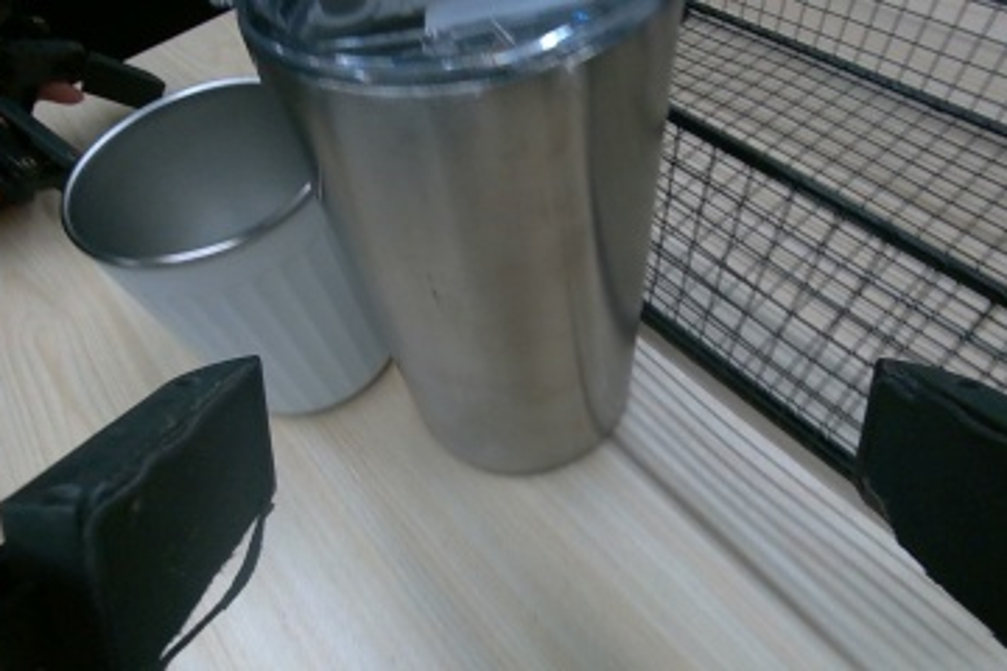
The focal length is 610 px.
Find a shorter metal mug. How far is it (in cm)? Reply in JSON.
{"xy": [216, 267], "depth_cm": 16.8}
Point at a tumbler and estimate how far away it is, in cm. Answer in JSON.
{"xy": [504, 239], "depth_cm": 13.1}
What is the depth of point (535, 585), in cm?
20.4
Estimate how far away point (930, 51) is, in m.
0.34
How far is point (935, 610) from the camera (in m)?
0.19
